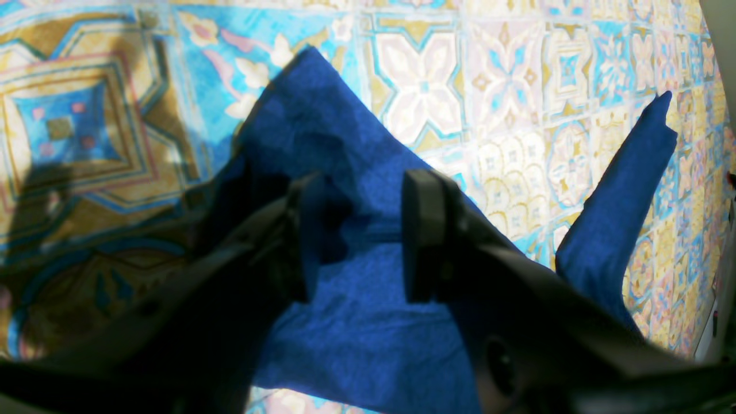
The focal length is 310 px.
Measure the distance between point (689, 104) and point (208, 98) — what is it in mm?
670

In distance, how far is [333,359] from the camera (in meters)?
0.169

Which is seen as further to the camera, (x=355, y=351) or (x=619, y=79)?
(x=619, y=79)

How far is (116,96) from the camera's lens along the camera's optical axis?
4.85 inches

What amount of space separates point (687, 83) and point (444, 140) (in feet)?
1.723

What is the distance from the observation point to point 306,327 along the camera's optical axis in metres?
0.160

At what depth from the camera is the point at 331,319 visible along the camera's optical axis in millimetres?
165

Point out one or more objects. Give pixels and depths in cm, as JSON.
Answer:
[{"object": "blue cloth", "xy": [368, 345], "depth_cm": 17.8}]

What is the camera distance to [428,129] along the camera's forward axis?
0.680 feet

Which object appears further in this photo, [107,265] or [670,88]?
[670,88]

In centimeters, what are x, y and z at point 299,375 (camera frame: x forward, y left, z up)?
(16.0, 3.8, -8.5)

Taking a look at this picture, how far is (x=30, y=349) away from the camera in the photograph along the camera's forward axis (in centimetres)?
11.6

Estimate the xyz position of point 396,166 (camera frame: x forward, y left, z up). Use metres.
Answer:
(0.174, -0.012, 0.024)

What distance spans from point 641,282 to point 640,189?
0.142m

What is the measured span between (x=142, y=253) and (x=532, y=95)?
292 millimetres

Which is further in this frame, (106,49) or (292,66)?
(292,66)

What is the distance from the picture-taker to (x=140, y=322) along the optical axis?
5.5 centimetres

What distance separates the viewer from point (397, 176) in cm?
17.4
